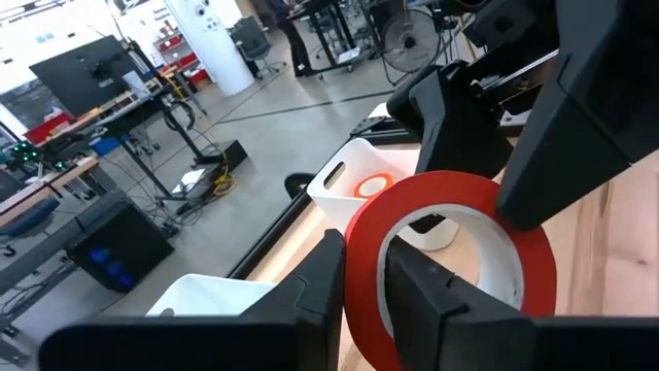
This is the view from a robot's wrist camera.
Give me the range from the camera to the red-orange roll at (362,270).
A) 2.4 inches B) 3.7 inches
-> B) 3.7 inches
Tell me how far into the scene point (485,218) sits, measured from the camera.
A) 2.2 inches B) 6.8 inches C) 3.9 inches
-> C) 3.9 inches
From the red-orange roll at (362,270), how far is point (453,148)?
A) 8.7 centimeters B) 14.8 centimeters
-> A) 8.7 centimeters
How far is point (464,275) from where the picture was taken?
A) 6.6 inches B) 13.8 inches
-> B) 13.8 inches
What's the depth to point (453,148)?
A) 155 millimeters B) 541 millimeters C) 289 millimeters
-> A) 155 millimeters
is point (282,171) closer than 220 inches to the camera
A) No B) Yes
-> B) Yes
